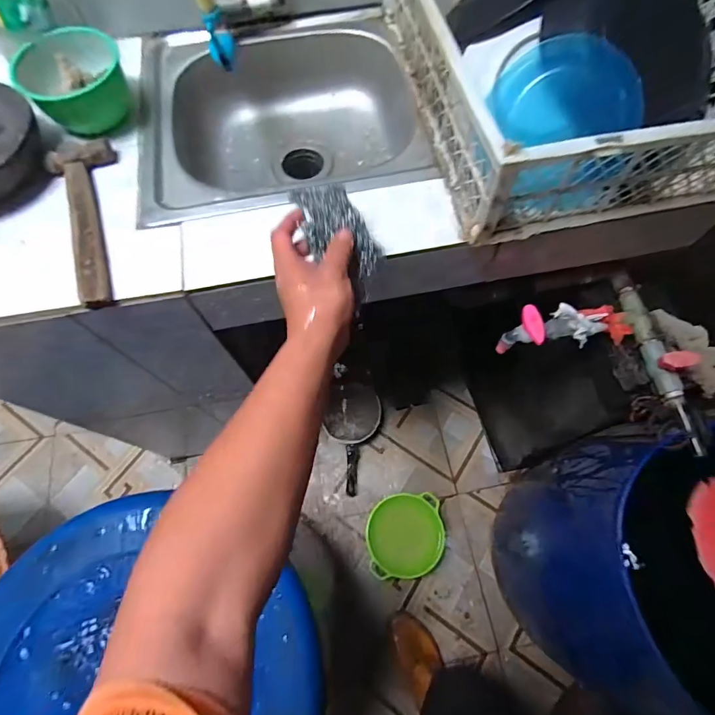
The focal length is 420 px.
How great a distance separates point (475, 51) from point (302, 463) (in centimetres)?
51.0

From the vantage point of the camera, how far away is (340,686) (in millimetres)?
1105

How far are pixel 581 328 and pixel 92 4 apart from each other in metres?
0.888

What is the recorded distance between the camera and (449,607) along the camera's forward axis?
3.772 ft

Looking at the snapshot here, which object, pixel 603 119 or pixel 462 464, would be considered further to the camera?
pixel 462 464

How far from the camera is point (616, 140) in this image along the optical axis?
403mm

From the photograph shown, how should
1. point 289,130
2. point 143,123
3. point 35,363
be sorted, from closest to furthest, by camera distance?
1. point 143,123
2. point 35,363
3. point 289,130

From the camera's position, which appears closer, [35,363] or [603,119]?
[603,119]

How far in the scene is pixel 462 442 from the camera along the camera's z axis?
1.333m

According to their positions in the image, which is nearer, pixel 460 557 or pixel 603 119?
pixel 603 119

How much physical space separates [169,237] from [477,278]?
42.2cm

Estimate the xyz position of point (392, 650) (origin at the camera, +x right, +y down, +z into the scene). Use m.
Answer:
(0.094, 0.777, 1.114)

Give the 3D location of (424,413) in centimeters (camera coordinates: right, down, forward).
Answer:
(22.3, 18.7, 138.7)

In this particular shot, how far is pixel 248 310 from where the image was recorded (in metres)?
0.580

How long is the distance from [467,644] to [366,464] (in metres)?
0.540

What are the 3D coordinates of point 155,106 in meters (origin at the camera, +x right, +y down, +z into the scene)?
(-0.303, -0.377, 0.627)

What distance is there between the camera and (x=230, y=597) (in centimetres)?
25.5

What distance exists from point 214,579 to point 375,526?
0.989 metres

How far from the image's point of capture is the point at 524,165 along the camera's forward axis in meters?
0.413

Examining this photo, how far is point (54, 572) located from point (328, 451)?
29.34 inches

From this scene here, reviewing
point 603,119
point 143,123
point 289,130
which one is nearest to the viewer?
point 603,119

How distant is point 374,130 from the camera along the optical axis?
2.462 feet

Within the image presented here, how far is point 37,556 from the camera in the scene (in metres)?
0.645
